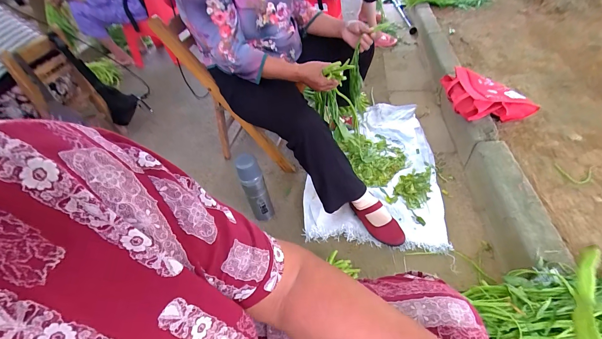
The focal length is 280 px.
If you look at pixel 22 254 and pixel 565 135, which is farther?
pixel 565 135

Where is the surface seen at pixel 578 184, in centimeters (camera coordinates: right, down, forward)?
(87.5, 4.9, 87.5)

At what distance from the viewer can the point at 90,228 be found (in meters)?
0.174

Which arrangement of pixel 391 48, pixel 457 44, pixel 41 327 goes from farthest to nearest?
pixel 391 48 > pixel 457 44 > pixel 41 327

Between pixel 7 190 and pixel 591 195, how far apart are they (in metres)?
1.258

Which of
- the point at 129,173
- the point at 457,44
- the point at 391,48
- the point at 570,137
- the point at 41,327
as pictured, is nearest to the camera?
the point at 41,327

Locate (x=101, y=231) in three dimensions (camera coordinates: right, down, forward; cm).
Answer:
(-12.7, 4.0, 17.7)

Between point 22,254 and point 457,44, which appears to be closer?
point 22,254

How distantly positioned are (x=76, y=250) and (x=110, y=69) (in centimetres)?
228.4

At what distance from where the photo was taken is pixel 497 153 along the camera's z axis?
95.5cm

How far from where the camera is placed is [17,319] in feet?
0.463

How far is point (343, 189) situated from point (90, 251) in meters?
0.727

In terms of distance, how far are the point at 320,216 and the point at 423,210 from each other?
363 mm

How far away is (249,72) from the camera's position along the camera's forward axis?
2.592 ft

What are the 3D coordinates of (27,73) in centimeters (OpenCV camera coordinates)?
(-99.9, -35.0, 101.2)

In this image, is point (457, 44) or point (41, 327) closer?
point (41, 327)

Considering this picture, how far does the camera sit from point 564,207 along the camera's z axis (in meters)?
0.828

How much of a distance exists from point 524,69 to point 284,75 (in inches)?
54.02

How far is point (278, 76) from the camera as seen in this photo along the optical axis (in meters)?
0.802

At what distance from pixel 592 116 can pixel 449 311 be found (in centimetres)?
133.1

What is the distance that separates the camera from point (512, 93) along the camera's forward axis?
1.119 metres

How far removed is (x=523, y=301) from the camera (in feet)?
2.087

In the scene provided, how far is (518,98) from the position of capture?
42.30 inches
